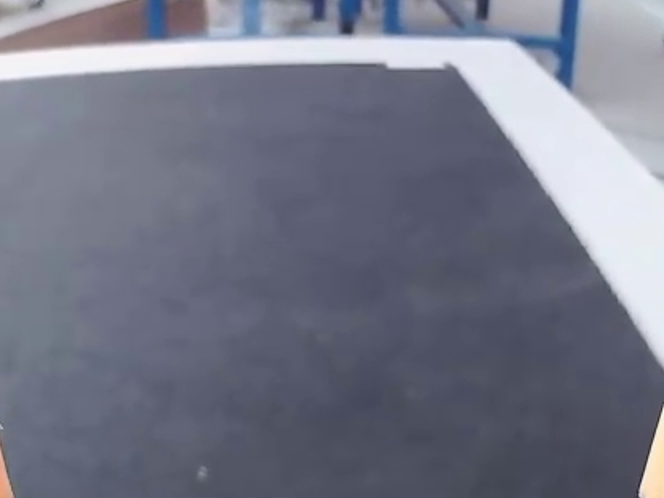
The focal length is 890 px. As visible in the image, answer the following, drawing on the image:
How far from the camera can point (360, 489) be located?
37.6 centimetres

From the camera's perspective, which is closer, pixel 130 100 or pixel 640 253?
pixel 640 253

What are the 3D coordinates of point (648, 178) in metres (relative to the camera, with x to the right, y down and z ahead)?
(0.273, -0.063, 0.716)

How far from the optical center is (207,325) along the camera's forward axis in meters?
0.492

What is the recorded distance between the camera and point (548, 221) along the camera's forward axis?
62.4cm

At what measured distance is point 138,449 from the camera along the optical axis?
39.5 cm

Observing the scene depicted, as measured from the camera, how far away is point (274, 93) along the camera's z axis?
2.881 ft

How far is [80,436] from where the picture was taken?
1.314 feet

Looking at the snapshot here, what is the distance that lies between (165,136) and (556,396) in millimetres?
451

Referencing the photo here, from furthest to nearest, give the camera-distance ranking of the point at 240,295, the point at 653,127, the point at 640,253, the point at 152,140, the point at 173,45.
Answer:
the point at 653,127 → the point at 173,45 → the point at 152,140 → the point at 640,253 → the point at 240,295

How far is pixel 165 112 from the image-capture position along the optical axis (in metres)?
0.824

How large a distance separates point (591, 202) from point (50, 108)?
0.531 m

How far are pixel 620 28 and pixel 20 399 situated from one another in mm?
5337

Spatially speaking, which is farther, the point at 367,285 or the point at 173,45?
the point at 173,45

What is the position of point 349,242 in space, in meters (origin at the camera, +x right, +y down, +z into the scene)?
(0.012, -0.004, 0.587)

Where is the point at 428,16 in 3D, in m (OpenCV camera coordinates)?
(0.480, -1.162, 4.244)

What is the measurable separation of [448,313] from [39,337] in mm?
236

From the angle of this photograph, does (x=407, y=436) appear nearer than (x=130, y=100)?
Yes

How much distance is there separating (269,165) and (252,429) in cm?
32.9

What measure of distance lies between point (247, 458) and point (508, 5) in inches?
189.19

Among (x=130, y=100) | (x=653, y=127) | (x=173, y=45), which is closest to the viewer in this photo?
(x=130, y=100)

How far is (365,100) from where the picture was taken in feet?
2.833

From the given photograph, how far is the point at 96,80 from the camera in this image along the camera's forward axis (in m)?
0.930
